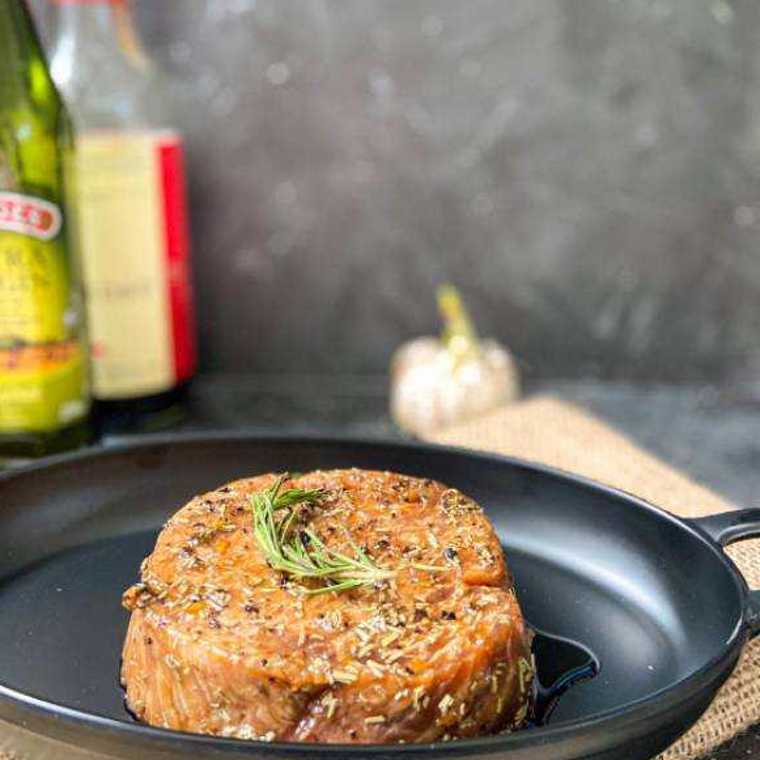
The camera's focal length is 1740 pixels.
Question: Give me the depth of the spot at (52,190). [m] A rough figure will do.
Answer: 0.64 meters

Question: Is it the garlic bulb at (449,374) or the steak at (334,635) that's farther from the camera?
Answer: The garlic bulb

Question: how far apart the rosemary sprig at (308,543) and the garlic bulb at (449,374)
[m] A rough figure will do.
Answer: 0.23 meters

